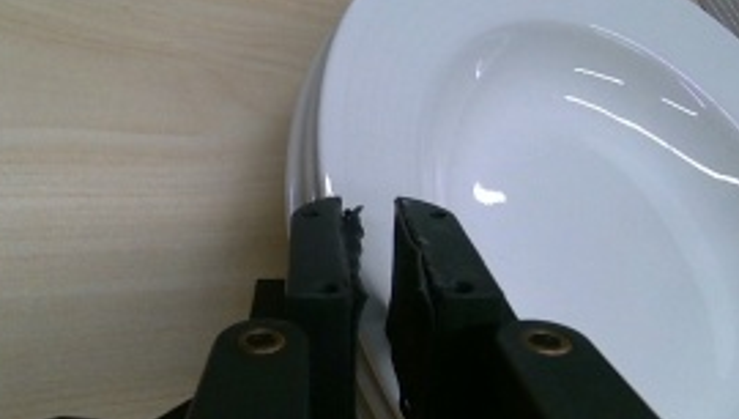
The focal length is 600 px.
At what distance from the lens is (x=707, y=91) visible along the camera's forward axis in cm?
22.4

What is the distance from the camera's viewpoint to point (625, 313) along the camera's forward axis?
19.8 centimetres

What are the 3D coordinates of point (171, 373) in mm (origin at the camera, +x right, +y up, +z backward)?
(-47, -39, -136)

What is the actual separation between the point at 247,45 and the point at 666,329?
0.167 metres

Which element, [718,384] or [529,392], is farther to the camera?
[718,384]

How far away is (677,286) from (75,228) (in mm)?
193

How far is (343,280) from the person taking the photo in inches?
3.23

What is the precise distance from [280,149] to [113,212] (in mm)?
55

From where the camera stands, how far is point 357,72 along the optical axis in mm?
143

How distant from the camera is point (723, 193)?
22.5 cm

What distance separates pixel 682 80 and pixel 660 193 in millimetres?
41

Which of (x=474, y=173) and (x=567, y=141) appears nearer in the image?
(x=474, y=173)

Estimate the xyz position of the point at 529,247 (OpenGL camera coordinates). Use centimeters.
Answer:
(5.0, -1.2, -19.1)

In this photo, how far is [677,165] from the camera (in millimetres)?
227

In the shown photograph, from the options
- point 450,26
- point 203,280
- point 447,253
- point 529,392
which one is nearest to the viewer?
point 529,392

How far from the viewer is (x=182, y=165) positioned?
162 mm

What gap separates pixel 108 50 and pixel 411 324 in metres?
0.131

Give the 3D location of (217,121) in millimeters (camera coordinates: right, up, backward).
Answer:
(-45, 26, -175)

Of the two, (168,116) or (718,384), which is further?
(718,384)

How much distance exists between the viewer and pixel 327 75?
0.438 ft

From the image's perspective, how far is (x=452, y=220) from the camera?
9.8 cm

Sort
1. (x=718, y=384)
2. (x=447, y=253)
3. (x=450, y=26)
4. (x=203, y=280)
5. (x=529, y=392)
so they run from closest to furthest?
(x=529, y=392), (x=447, y=253), (x=203, y=280), (x=450, y=26), (x=718, y=384)

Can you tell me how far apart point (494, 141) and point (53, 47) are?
13.5cm
